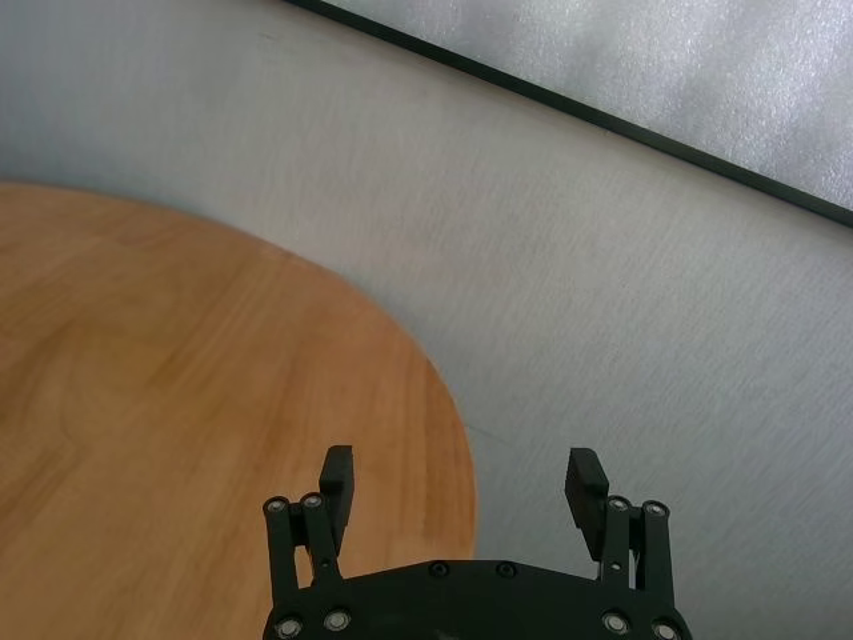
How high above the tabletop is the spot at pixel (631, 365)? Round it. Around 4 cm.
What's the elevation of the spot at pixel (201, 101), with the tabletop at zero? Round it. Around 12 cm.
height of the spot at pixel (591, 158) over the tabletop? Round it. Around 21 cm.
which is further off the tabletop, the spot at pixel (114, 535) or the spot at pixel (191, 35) The spot at pixel (191, 35).
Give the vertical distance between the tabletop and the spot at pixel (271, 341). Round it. Around 0 cm.
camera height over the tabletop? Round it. Around 25 cm.
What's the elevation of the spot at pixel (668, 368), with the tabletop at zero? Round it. Around 5 cm.
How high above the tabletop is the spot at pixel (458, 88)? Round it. Around 22 cm.
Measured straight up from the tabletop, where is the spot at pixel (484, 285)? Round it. Around 5 cm.
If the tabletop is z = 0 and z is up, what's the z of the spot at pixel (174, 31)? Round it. Around 18 cm.
